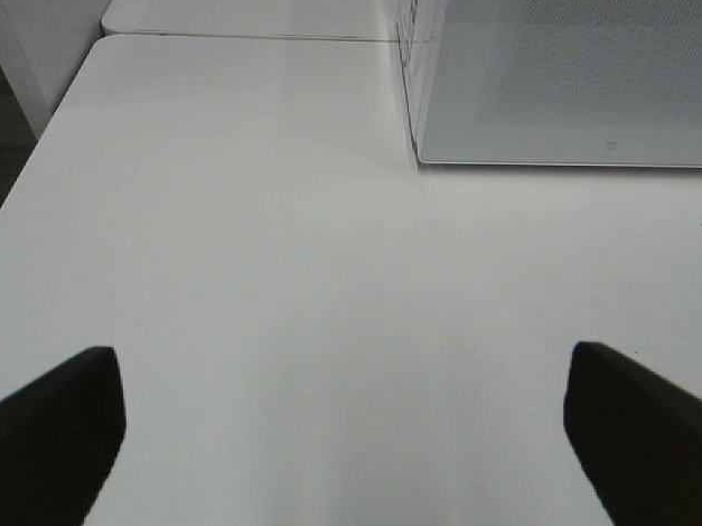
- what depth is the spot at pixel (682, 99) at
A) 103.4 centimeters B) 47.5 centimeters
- B) 47.5 centimeters
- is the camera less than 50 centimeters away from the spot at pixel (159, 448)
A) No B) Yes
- B) Yes
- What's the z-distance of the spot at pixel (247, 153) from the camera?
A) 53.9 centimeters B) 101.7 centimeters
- A) 53.9 centimeters
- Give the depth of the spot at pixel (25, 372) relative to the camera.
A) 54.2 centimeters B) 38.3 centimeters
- B) 38.3 centimeters
